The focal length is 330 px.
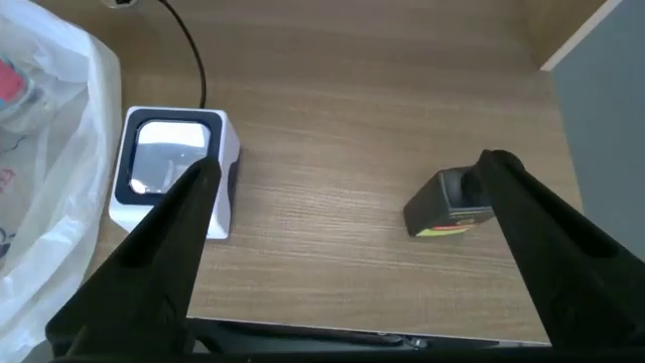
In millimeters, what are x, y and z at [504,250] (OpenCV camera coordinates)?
(198, 75, 352)

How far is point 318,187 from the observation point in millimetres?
358

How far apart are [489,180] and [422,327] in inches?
10.05

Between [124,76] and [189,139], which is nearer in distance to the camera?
[189,139]

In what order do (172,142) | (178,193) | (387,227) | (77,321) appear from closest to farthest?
(77,321) → (178,193) → (172,142) → (387,227)

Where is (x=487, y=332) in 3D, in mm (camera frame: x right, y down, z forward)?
(165, 150, 323)

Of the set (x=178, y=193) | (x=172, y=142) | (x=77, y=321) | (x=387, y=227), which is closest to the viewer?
(x=77, y=321)

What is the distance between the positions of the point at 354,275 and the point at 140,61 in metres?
0.355

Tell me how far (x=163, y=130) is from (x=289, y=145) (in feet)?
0.433

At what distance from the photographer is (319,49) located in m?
0.426

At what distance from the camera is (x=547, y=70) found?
440 millimetres

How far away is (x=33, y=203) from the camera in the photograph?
0.314 m

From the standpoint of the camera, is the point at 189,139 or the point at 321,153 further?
the point at 321,153

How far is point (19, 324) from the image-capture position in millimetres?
262

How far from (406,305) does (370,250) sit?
2.47 inches

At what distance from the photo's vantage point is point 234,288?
0.316m

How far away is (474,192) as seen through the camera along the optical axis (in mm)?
252

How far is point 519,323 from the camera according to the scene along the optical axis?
0.328 m

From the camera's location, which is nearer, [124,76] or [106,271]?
[106,271]

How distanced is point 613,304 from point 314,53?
0.411 meters

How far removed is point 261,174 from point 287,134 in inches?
2.25

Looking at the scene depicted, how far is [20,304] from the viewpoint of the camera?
25.6cm

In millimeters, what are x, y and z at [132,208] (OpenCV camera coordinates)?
(-157, 23, 275)
